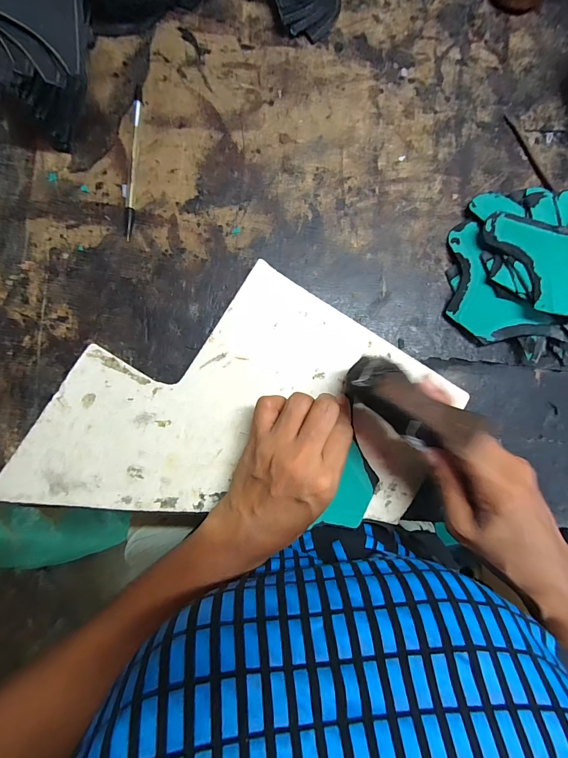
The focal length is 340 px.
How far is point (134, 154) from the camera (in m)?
0.31
